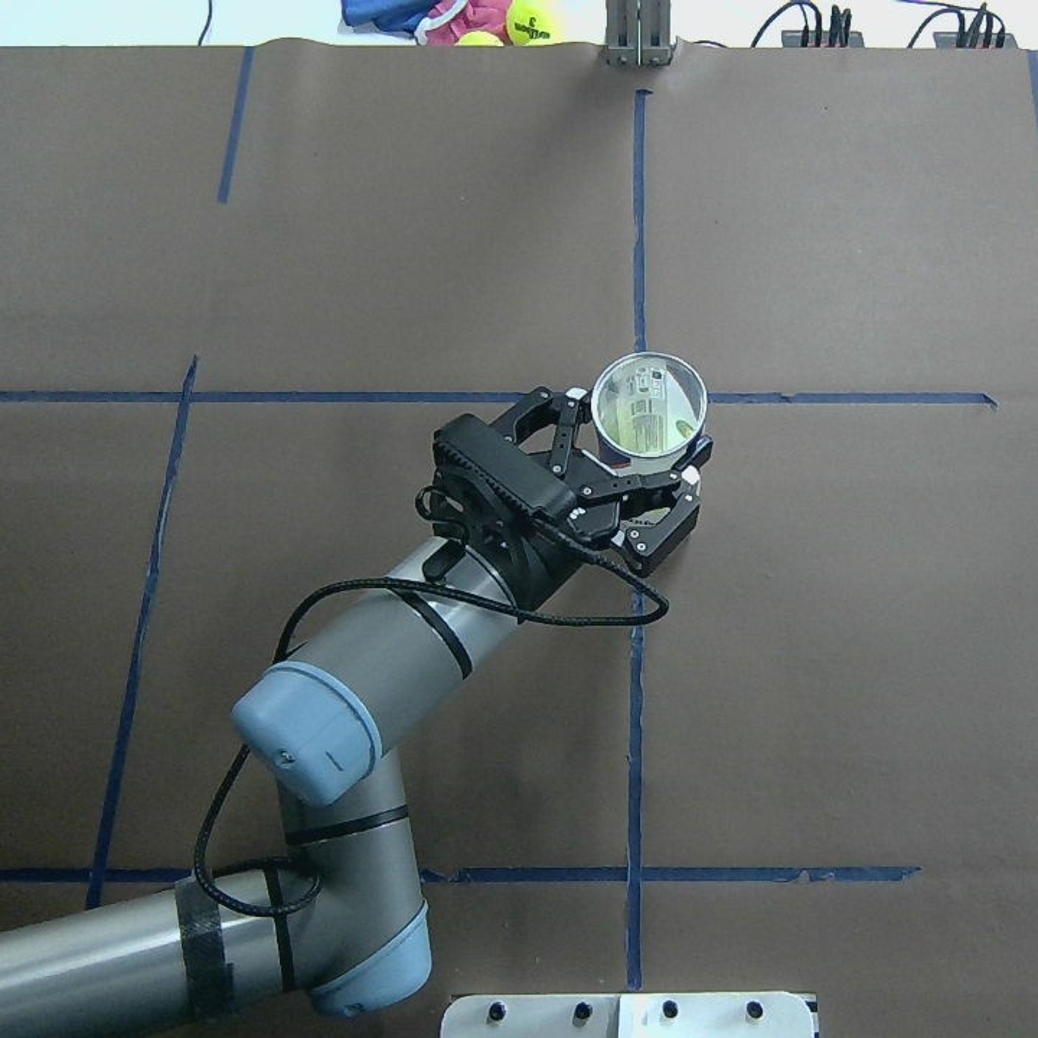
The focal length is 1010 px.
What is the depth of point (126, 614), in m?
0.82
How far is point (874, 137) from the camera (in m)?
1.00
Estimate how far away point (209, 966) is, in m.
0.56
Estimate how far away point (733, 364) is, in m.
0.91
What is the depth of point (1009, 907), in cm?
75.2
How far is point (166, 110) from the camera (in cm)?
100.4
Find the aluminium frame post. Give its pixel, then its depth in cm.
(637, 35), 99.3 cm
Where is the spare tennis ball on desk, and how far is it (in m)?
(526, 22), 1.120 m
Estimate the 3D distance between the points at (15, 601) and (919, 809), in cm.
74.4
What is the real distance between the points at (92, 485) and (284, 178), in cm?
34.3
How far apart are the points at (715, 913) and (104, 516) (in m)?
0.60
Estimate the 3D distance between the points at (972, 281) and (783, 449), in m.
0.25
